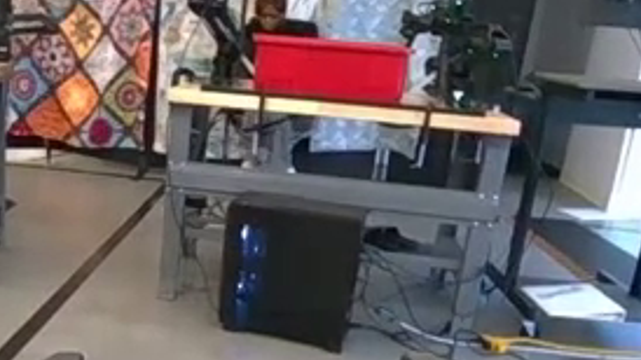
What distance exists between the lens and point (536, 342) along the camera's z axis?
290.1 centimetres

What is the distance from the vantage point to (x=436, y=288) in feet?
10.033

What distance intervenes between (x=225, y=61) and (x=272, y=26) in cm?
24.7

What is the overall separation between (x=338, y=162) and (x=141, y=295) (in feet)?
3.055

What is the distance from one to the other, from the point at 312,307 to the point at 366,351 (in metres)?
0.243

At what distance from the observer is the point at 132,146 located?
16.016ft

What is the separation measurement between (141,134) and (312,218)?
2579mm

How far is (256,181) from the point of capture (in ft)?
8.999

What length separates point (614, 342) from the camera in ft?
9.768

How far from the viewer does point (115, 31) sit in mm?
4767

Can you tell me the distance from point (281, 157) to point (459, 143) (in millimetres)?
654

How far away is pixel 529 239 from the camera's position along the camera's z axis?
4.073 m

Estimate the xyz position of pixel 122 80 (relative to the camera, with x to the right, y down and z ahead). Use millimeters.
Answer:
(-1275, -645, 4822)

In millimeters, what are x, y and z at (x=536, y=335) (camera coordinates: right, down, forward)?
(776, 580, 2954)

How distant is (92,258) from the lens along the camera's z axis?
319.5 centimetres

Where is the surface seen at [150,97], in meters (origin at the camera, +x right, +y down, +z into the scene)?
(-1.091, -0.535, 4.824)

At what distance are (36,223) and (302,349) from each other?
168.0 cm

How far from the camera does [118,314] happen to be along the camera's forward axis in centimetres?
265.8
